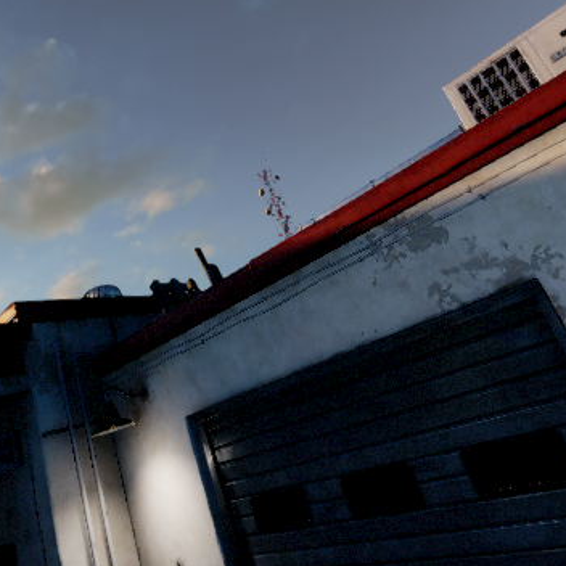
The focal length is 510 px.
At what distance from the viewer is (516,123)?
3443mm

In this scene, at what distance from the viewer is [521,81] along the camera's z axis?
4.36m

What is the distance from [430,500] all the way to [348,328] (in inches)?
53.2

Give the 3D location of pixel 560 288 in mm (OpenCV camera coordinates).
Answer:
(1681, 8, 3442)

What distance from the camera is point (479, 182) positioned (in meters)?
3.66

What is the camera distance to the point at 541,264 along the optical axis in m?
3.50

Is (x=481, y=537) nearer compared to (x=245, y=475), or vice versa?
(x=481, y=537)

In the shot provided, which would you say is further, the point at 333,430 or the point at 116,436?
the point at 116,436

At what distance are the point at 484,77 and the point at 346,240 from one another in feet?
6.29

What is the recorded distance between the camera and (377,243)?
415 cm

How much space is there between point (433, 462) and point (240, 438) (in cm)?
191

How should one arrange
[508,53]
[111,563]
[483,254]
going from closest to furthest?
1. [483,254]
2. [508,53]
3. [111,563]

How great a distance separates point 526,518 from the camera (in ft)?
12.5

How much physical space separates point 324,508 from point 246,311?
1797mm

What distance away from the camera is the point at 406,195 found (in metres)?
3.91

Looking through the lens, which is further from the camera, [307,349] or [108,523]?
[108,523]

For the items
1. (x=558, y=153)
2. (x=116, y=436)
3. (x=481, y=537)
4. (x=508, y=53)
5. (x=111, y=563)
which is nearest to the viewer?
(x=558, y=153)

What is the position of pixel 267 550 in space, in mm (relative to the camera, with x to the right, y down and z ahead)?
(-186, 2444, 5112)

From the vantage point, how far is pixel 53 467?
18.5 feet

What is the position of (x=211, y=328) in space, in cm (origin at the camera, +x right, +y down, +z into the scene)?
(-75, 44, 522)

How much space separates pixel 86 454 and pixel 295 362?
300 centimetres

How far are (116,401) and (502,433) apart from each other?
168 inches

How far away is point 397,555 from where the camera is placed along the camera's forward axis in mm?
4346
